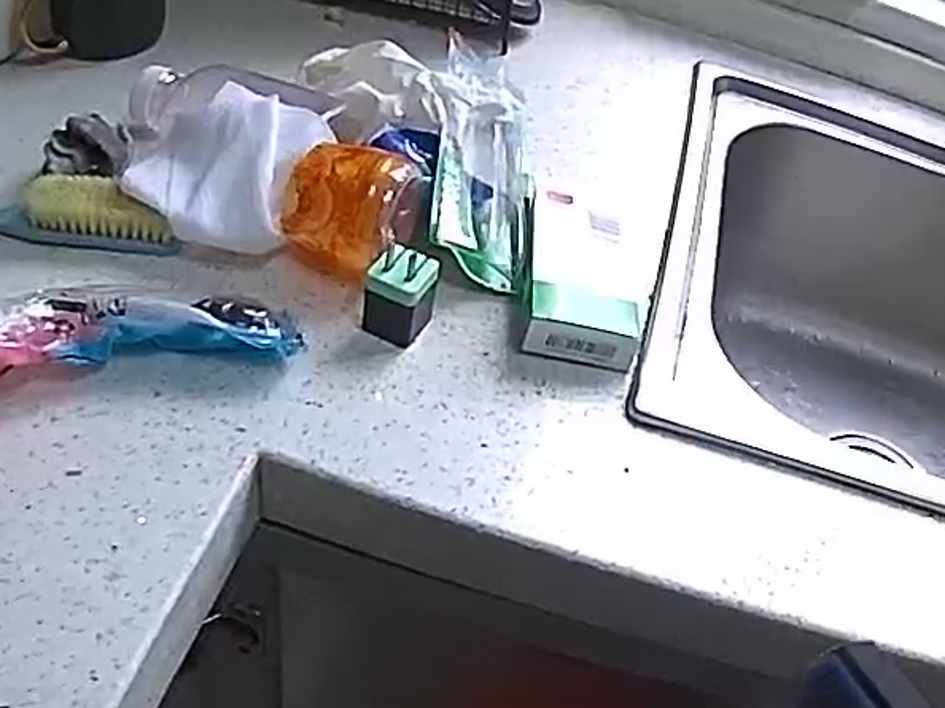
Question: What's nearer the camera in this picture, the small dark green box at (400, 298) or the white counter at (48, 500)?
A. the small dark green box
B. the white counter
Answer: B

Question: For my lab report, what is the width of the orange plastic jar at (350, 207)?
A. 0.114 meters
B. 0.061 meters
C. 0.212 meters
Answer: B

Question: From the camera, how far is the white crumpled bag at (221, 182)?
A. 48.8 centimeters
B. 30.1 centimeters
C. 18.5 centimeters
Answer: A

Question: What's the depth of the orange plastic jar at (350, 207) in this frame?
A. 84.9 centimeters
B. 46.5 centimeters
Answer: B

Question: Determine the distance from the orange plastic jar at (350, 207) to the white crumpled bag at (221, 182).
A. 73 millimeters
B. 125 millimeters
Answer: A

